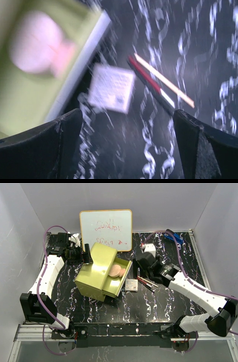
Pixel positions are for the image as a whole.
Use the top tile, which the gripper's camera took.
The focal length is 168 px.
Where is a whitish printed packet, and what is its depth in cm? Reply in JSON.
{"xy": [112, 88], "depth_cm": 33.8}
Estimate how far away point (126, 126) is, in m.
0.350
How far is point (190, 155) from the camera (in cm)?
10.7
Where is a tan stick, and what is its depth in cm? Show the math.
Position in the image: (163, 80)
Opposite edges: (134, 54), (194, 105)
Size in pixels = √((194 − 134)² + (105 − 54)²) = 79 px
Real size ≈ 16.2 cm
Depth = focal length × real size ÷ size in pixels = 168 × 16.2 ÷ 79 = 34.5 cm
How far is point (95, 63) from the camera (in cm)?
34.8
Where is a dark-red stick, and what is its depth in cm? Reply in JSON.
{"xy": [147, 76], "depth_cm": 33.9}
